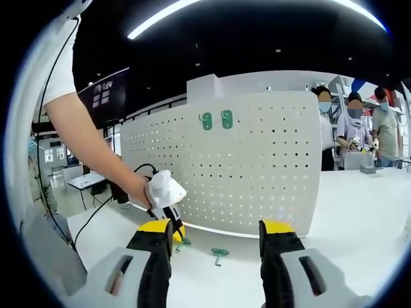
<question>What is the depth value of the pegboard at (257, 173) (centimeters)? Round it. Answer in a sentence.</question>
<answer>From where the picture was taken, the pegboard at (257, 173) is about 30 centimeters away.</answer>
<question>Which is closer: the surface at (197, 127), the surface at (310, 102)? Answer in a sentence.</question>
<answer>When the surface at (197, 127) and the surface at (310, 102) are compared by distance to the camera, the closer is the surface at (310, 102).</answer>
<question>How far back is the surface at (217, 82) relative to the surface at (313, 236), as seen by the camera (centimeters)? Round it. Answer in a sentence.</question>
<answer>From the camera, the surface at (217, 82) is more distant than the surface at (313, 236) by 250 centimeters.</answer>
<question>How far apart, point to point, are the pegboard at (257, 173) and the surface at (217, 99) (centimeters)? Round it. Answer in a sentence.</question>
<answer>Measured point to point, the pegboard at (257, 173) and the surface at (217, 99) are 20 centimeters apart.</answer>
<question>what's the real distance the surface at (284, 151) to the surface at (227, 205)
Give it in centimeters. Round it. Answer in a sentence.</question>
<answer>The distance of the surface at (284, 151) from the surface at (227, 205) is about 19 centimeters.</answer>
<question>From the camera's viewpoint, is the surface at (284, 151) closer in than the surface at (227, 205)?</question>
<answer>yes</answer>
<question>Let me check the distance from the surface at (197, 127) to the surface at (310, 102). Give it in centimeters. Round it. Answer in a sentence.</question>
<answer>The surface at (310, 102) lies at a distance from the surface at (197, 127) of about 29 centimeters.</answer>
